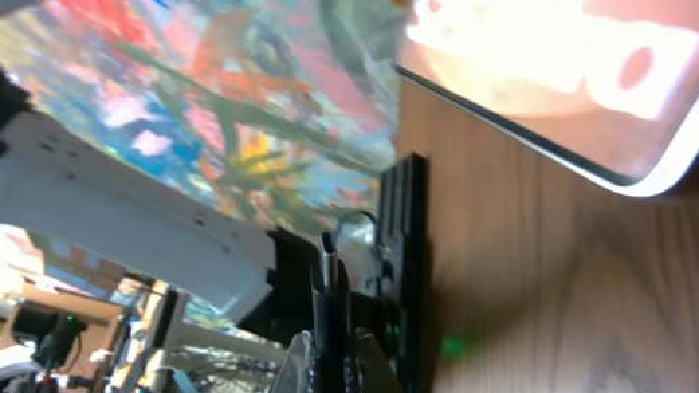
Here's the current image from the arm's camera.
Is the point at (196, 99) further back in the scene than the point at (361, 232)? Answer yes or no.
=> Yes.
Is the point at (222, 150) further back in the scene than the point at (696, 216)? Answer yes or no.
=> Yes.
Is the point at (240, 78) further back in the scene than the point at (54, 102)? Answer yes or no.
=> No.
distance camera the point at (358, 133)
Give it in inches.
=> Its depth is about 43.7 inches.
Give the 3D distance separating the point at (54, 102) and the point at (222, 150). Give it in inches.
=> It's about 19.4 inches.
